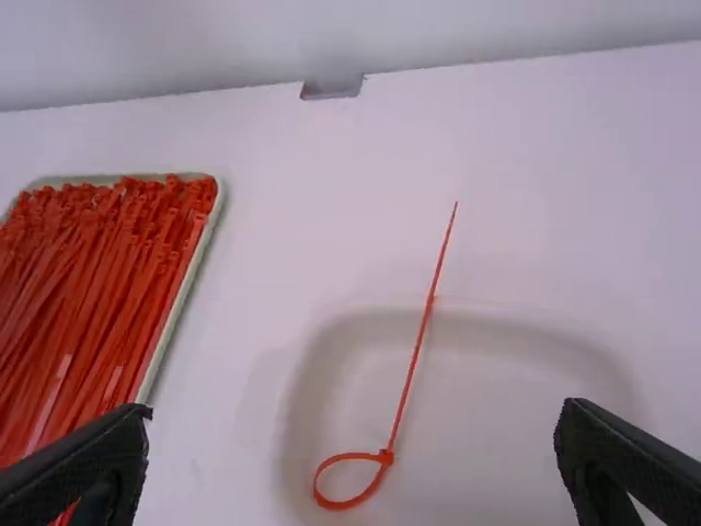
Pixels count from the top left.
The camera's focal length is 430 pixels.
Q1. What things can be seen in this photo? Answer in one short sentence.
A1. A tray of red zip ties, a looped red zip tie, a shallow white tray and two black gripper fingers on a white surface.

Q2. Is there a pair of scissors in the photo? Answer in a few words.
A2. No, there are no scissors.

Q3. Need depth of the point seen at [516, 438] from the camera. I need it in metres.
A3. It's 0.240 m away.

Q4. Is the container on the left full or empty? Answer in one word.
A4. Full

